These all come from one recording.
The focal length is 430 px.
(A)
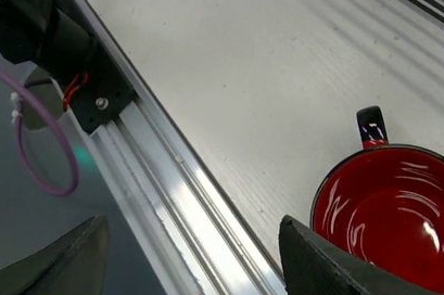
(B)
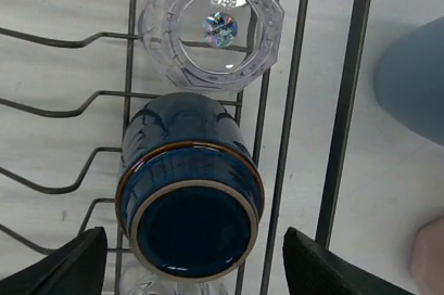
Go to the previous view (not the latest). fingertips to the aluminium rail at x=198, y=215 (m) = 0.22
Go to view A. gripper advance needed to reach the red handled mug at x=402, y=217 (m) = 0.07
